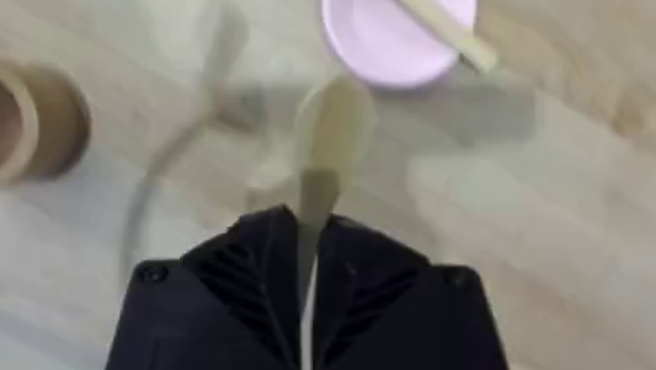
> how far away is the pink plate at [415, 35] from the camera in this shot
Give it in millimetres. Roughly is fine.
The z-distance from the camera to the pink plate at [415, 35] is 320 millimeters.
> Identify the one closer to the camera: the wooden spoon at [332, 130] or the point at [305, 54].
Of the wooden spoon at [332, 130] and the point at [305, 54], the camera is closer to the wooden spoon at [332, 130].
> Find the distance between the point at [42, 354] and the camera. Give it in millimetres. Roughly is fine.
The camera depth at the point at [42, 354] is 323 millimeters.
> is the camera less than 160 millimeters away from the point at [621, 310]
True or false?
false
> What's the depth to the point at [515, 20]? Give it in millimetres. Roughly is fine.
The z-distance from the camera to the point at [515, 20] is 331 millimeters.
> Estimate how far from the lens the point at [546, 10] is. Give it in millimetres. Roughly is fine.
The point at [546, 10] sits 332 millimeters from the camera.
